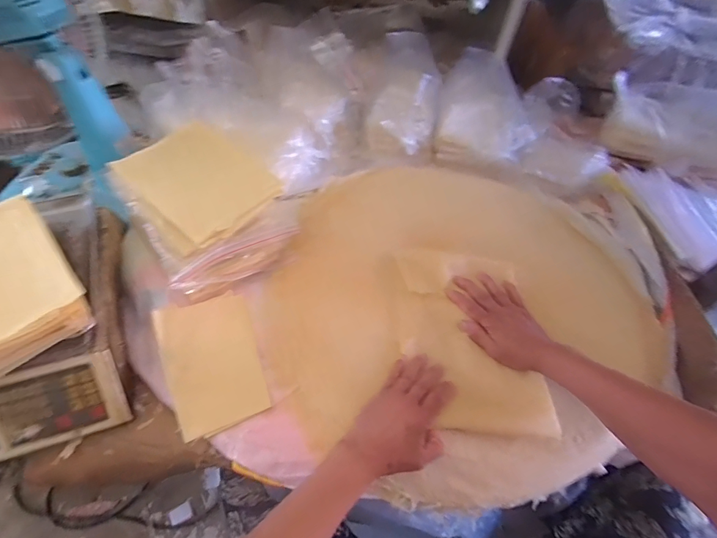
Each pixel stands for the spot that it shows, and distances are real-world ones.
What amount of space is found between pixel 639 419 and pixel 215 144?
650 millimetres

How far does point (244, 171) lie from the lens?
0.594 meters

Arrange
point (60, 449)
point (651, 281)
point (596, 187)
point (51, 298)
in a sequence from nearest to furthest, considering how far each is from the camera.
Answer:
1. point (51, 298)
2. point (60, 449)
3. point (651, 281)
4. point (596, 187)

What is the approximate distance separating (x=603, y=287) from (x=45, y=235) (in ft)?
2.683

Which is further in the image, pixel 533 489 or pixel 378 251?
pixel 378 251

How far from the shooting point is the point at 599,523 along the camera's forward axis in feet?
1.644

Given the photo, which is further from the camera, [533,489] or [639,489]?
[639,489]

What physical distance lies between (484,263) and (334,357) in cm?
29.3

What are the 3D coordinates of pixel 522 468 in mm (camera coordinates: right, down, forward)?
(194, 236, 437)

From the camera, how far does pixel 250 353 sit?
1.600 feet

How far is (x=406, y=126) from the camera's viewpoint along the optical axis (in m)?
0.743

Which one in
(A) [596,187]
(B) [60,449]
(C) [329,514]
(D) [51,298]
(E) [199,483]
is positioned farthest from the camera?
(E) [199,483]

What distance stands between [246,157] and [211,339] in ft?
0.974

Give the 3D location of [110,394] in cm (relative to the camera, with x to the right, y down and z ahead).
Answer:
(-31.0, 15.7, 46.2)

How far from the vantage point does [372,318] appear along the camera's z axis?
0.507 metres

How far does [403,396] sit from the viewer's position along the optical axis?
420 mm

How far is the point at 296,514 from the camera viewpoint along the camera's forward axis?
0.329 m

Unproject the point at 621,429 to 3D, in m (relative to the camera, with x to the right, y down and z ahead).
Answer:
(0.267, 0.163, 0.375)

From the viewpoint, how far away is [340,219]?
2.024 feet

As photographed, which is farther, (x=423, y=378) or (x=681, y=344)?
(x=681, y=344)

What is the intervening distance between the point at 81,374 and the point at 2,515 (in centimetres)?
64.8

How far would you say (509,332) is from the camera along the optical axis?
493 mm

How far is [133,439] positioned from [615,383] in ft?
1.891
